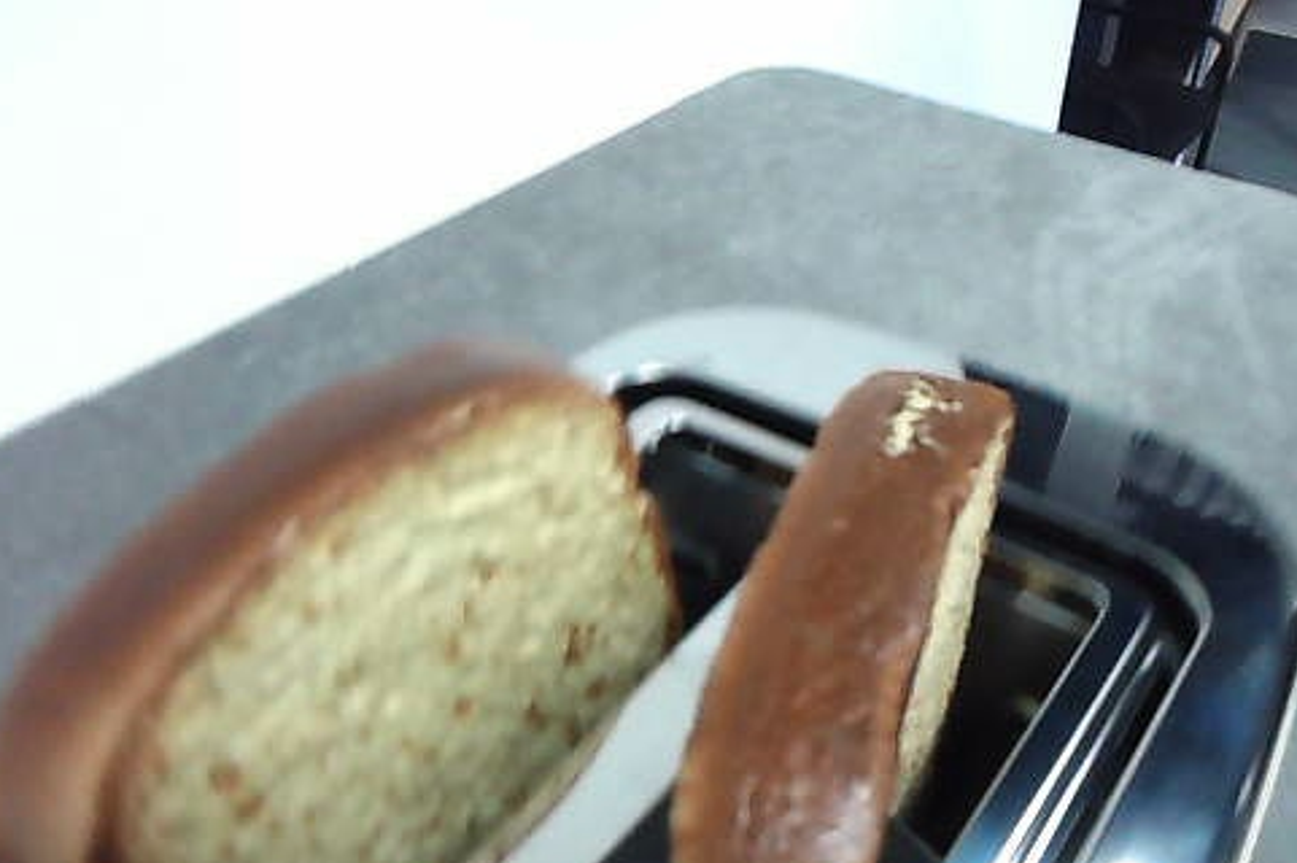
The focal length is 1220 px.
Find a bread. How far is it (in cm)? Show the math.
Position in the image: (826, 724)
Edges: (684, 755), (896, 810)
Span in the image = √((896 - 684)² + (810 - 755)²) = 219 px
Actual span ≈ 1.7 cm
Depth = focal length × actual span / span in the image = 1220 × 1.7 / 219 = 9.5 cm
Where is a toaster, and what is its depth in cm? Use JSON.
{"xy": [1209, 724], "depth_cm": 18.6}
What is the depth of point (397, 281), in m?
0.646
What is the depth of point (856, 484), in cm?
10.8
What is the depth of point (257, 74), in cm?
56.0
